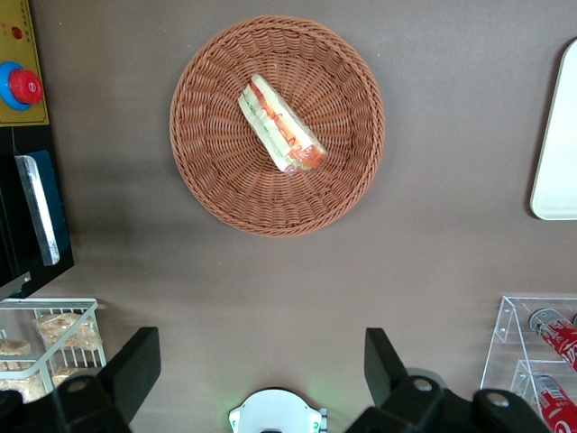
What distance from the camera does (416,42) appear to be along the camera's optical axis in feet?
1.574

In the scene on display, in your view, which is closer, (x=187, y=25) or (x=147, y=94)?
(x=187, y=25)

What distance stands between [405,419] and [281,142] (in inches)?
14.40

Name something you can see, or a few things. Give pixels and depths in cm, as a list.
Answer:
- basket [217, 180]: 53.6 cm
- tray [557, 144]: 51.3 cm
- sandwich [279, 126]: 42.8 cm

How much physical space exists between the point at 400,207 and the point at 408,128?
0.122 m

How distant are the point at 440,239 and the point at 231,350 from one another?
1.418 feet

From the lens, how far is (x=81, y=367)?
0.674 meters

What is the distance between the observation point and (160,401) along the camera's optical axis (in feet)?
2.363

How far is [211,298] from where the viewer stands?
0.630 meters

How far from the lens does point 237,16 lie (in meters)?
0.477

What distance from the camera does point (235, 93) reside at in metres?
0.498

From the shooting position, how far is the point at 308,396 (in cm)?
70.2

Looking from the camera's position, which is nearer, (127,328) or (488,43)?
(488,43)

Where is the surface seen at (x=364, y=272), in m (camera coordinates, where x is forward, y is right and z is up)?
(0.603, 0.127, -0.089)

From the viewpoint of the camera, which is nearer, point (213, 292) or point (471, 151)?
point (471, 151)

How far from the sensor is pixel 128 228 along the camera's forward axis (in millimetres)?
589

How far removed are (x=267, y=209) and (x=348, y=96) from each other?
0.204 metres

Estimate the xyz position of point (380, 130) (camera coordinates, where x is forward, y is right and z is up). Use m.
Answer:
(0.465, 0.120, 0.121)
